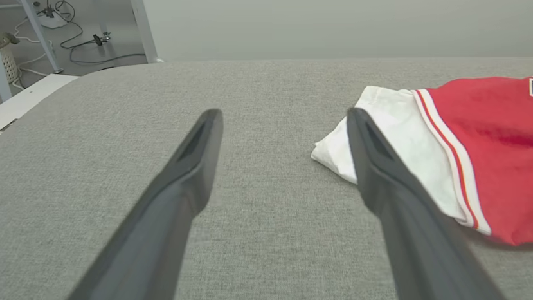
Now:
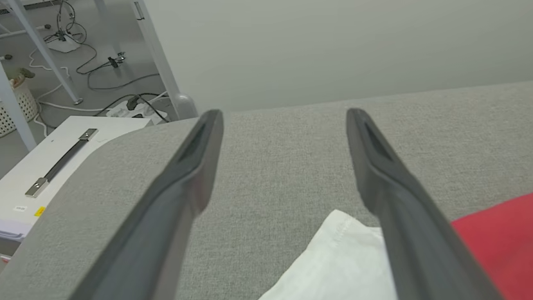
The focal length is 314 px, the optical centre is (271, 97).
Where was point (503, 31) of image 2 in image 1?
[440, 26]
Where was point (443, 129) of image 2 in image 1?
[363, 74]
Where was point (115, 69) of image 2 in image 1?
[99, 47]
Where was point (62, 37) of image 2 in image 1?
[50, 14]
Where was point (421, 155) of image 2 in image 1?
[339, 86]
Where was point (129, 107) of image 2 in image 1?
hidden
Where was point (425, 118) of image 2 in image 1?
[352, 68]
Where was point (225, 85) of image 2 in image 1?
[200, 54]
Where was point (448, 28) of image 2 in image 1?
[394, 19]
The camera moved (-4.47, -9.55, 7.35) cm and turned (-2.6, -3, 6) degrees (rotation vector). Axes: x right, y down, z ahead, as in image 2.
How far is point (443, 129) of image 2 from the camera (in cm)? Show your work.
Match in image 1: (363, 74)
Lens distortion: small
Corrected for the turn = (363, 74) rotated by (2.6, 3, -6) degrees = (378, 49)
Shift in y = 49 − 129 = -80 px
Pixels from centre = 49 − 97 = -48 px
Depth = (focal length × move down − pixels from centre × move ahead) / shift = (314 × (-9.55) − (-48) × 7.35) / (-80) = (-2998.7 − (-352.8)) / (-80) = -2645.9 / (-80) = 33.1 cm
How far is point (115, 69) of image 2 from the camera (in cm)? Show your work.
Match in image 1: (99, 47)
Lens distortion: small
Corrected for the turn = (99, 47) rotated by (2.6, 3, -6) degrees = (114, 51)
Shift in y = 51 − 69 = -18 px
Pixels from centre = 51 − 97 = -46 px
Depth = (focal length × move down − pixels from centre × move ahead) / shift = (314 × (-9.55) − (-46) × 7.35) / (-18) = (-2998.7 − (-338.1)) / (-18) = -2660.6 / (-18) = 147.8 cm
